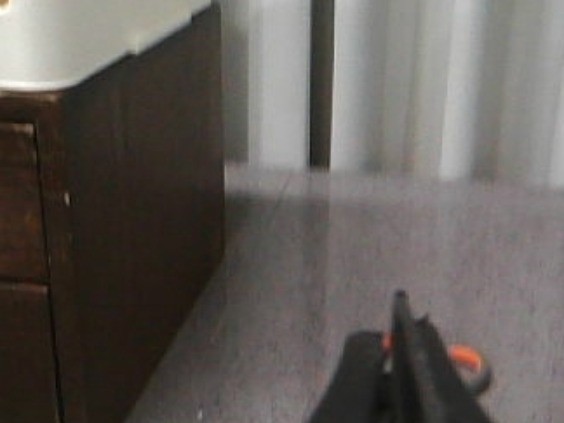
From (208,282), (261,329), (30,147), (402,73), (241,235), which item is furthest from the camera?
(402,73)

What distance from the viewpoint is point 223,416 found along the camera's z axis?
1.681 ft

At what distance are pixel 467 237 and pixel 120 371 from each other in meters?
0.342

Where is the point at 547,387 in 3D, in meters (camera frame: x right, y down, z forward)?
(0.167, 0.111, 0.534)

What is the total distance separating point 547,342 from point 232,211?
12.16 inches

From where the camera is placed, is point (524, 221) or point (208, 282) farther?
point (524, 221)

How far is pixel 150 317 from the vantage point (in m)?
0.532

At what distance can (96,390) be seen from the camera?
0.461 m

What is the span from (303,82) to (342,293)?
0.258 m

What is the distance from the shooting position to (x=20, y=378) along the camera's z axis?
1.455 feet

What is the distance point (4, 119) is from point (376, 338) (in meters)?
0.315

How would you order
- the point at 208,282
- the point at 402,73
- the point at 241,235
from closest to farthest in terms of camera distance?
the point at 208,282
the point at 241,235
the point at 402,73

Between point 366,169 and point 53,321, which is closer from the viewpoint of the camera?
point 53,321

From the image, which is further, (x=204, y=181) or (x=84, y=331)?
(x=204, y=181)

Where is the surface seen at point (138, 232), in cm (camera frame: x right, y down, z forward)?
(-7.9, 1.1, 49.3)

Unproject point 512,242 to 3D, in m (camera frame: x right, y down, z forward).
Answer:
(0.194, 0.027, 0.710)

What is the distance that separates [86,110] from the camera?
409mm

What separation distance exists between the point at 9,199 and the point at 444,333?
1.021 ft

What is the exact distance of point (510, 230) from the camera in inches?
28.94

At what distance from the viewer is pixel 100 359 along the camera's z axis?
461 mm

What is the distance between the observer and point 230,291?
64.2 cm

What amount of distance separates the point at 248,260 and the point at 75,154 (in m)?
0.298

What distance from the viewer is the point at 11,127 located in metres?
0.390
